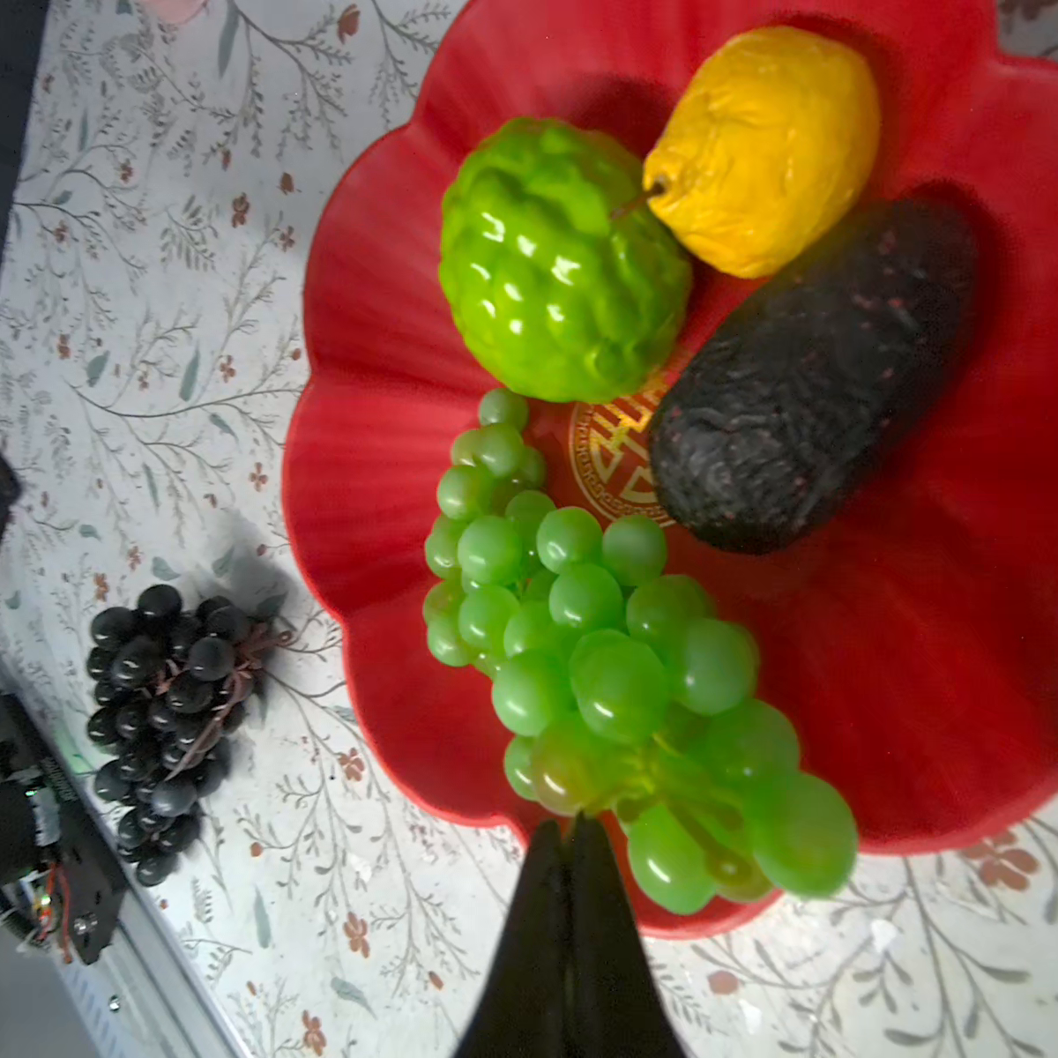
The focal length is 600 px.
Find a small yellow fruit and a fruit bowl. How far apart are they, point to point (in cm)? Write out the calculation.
Small yellow fruit: at (758, 163), depth ≈ 13.4 cm
Fruit bowl: at (935, 619), depth ≈ 14.6 cm
Offset across the image ≈ 10.9 cm
Depth offset = 14.6 - 13.4 = 1.2 cm
Total distance = √(offset across the image² + depth offset²) = √(10.9² + 1.2²) = 11.0 cm
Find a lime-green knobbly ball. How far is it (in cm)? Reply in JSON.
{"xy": [564, 280], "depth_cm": 15.0}
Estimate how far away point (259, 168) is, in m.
0.312
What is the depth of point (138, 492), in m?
0.371
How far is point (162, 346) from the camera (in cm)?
35.7
